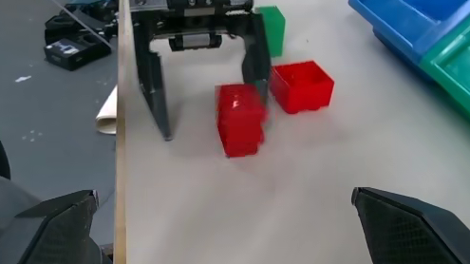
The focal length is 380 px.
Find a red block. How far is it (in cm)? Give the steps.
Position in the image: (302, 86)
Endpoints: (298, 63), (305, 110)
Size in the image = sqrt((305 - 298)^2 + (110 - 63)^2) = 48 px
Real size: about 3.2 cm
Depth = focal length * real size / size in the image = 380 * 3.2 / 48 = 25.3 cm
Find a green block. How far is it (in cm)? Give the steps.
Position in the image: (274, 20)
Endpoints: (268, 6), (282, 53)
Size in the image = sqrt((282 - 268)^2 + (53 - 6)^2) = 49 px
Real size: about 3.8 cm
Depth = focal length * real size / size in the image = 380 * 3.8 / 49 = 29.5 cm
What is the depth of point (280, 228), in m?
0.18
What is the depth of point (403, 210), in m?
0.08
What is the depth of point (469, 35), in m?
0.23
